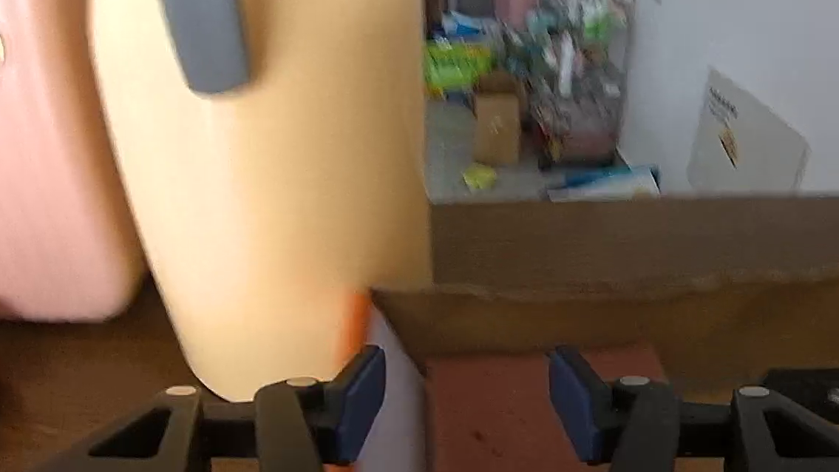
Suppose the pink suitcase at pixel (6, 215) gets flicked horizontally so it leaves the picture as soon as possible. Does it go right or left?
left
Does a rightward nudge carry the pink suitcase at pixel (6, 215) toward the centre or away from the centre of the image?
toward the centre
